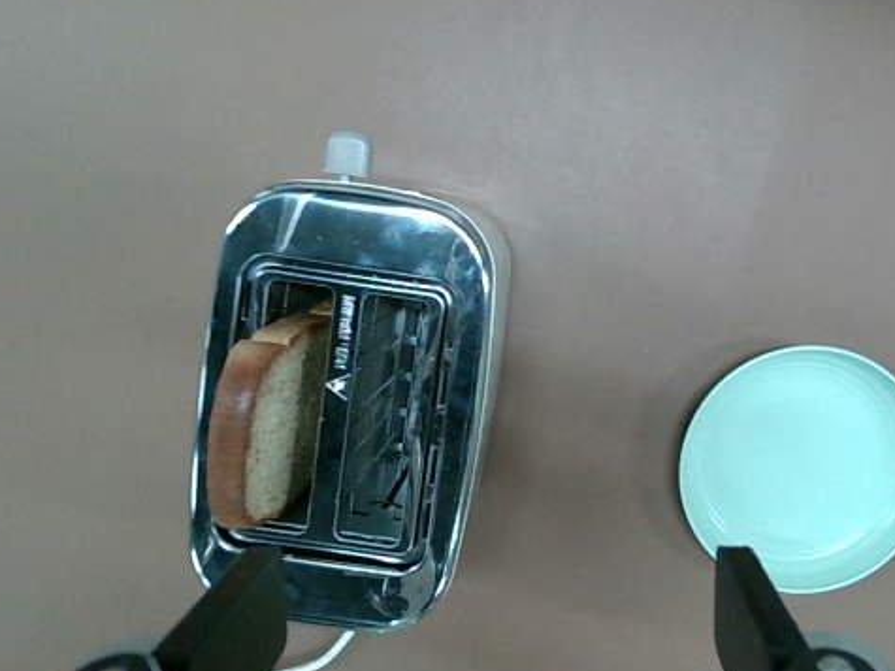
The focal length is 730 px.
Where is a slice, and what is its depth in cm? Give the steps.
Position in the image: (264, 419)
Endpoints: (250, 526), (277, 320)
Span in pixels = sqrt((277 - 250)^2 + (526 - 320)^2) = 208 px
Actual span: about 10.5 cm
Distance from the camera = focal length * actual span / span in pixels = 730 * 10.5 / 208 = 36.9 cm
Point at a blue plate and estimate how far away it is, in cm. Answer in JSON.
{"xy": [809, 445], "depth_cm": 57.9}
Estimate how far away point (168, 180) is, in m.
0.565
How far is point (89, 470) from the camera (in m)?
0.585
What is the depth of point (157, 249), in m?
0.569
